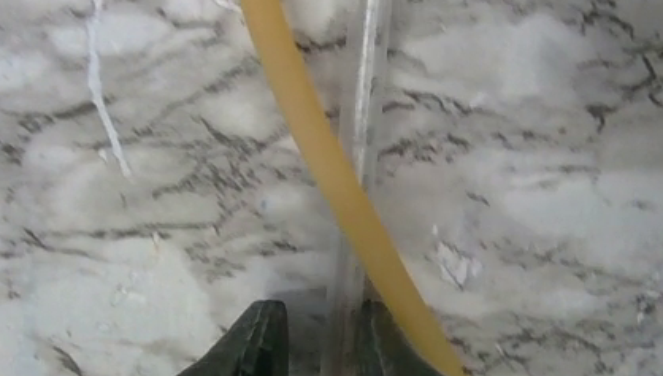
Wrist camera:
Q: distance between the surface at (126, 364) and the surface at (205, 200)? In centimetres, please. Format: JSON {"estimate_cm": 4.4}
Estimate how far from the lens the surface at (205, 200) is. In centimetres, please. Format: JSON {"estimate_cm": 14.7}
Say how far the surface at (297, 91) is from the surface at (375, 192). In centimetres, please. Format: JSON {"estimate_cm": 2.7}
